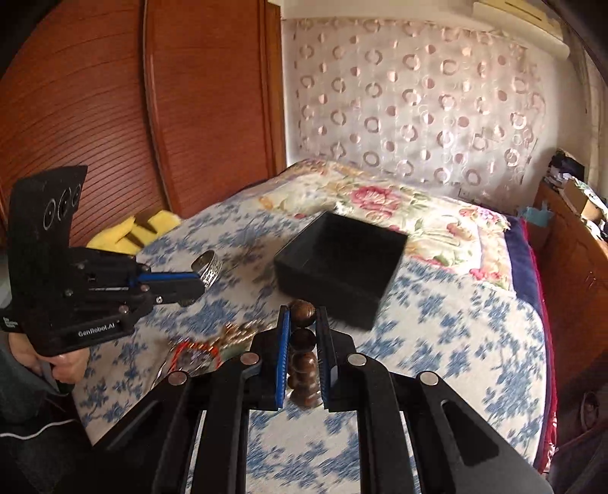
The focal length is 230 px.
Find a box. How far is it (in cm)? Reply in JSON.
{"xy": [341, 265], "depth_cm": 32.3}
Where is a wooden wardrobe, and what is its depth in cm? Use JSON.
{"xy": [161, 95], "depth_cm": 61.9}
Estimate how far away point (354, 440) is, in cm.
15.2
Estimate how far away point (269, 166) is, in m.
1.377
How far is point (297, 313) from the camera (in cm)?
11.4
